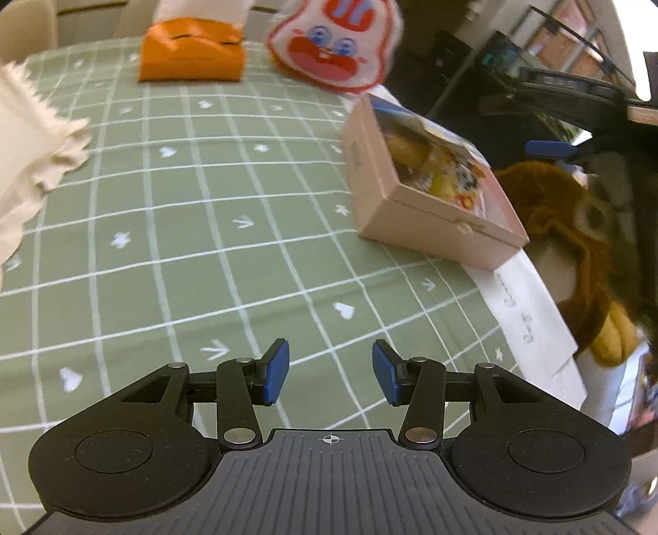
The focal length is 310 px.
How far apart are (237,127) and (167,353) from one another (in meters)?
0.260

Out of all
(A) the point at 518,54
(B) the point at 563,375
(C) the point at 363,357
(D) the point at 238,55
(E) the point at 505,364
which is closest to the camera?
(C) the point at 363,357

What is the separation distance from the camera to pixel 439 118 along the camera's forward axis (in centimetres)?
208.3

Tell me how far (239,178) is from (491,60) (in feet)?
7.567

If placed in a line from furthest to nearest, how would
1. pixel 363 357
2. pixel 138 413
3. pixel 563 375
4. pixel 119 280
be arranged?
pixel 563 375
pixel 363 357
pixel 119 280
pixel 138 413

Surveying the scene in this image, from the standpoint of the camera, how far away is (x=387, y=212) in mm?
261

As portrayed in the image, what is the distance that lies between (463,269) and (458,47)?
7.462 ft

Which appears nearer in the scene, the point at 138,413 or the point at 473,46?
the point at 138,413

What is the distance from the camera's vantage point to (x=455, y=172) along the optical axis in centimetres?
29.9

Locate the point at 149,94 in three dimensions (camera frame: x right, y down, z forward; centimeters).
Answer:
(-22.6, -22.4, 29.0)

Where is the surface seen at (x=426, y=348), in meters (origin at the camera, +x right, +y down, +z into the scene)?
(0.081, 0.064, 0.244)

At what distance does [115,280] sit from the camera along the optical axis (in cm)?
17.2

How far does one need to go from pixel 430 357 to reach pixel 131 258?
0.245 meters

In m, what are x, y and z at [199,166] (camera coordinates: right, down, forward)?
(-0.121, -0.098, 0.257)

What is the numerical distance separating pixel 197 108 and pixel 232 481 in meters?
0.377

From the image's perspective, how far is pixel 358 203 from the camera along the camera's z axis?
11.68 inches

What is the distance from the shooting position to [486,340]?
0.917ft

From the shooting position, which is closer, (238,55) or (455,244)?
(455,244)

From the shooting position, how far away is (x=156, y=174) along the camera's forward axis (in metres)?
0.232

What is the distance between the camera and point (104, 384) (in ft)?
0.446

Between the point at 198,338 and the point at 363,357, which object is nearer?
the point at 198,338

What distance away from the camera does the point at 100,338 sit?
148 millimetres

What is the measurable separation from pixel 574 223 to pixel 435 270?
564 millimetres
